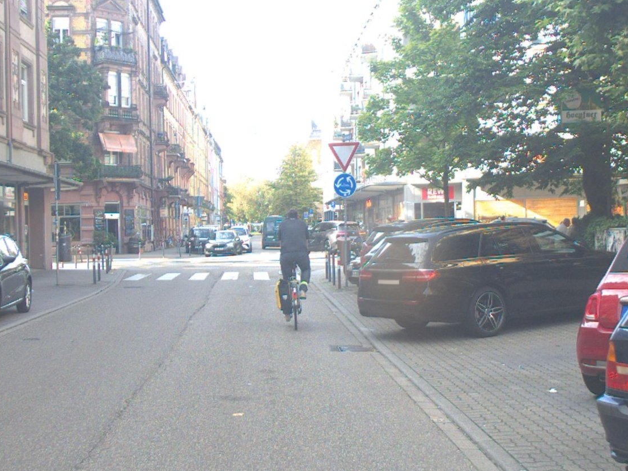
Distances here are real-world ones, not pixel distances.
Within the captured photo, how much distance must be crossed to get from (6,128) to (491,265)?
2093cm

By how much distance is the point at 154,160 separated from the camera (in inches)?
2776

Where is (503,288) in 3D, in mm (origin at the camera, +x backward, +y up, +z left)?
(-12928, -715, -2659)

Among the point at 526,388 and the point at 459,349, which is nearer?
the point at 526,388

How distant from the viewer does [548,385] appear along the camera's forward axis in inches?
341

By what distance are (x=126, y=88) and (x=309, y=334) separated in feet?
152

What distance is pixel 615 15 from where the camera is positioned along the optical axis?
682 inches

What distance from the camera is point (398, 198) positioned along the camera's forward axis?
5490cm

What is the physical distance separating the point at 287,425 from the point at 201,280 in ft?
66.3

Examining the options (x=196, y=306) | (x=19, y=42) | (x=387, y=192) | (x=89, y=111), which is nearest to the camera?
(x=196, y=306)

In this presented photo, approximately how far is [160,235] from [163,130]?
10.2 meters

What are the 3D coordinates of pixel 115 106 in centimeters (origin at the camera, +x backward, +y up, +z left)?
(-5664, 764, 1235)

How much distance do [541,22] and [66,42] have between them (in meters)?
39.3

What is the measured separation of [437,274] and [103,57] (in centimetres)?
4733

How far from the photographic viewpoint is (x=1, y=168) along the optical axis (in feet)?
80.3

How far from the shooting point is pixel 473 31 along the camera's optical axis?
21625mm

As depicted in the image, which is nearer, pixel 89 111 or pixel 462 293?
pixel 462 293

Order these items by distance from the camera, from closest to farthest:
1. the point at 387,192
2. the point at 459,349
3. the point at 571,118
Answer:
the point at 459,349 < the point at 571,118 < the point at 387,192

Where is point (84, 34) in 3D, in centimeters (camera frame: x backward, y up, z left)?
(-5617, 1181, 1418)

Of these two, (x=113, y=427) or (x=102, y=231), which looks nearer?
(x=113, y=427)

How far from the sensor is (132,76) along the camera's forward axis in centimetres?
5745

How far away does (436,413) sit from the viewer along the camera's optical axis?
7741 millimetres

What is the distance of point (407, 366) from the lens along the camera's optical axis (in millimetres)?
10329
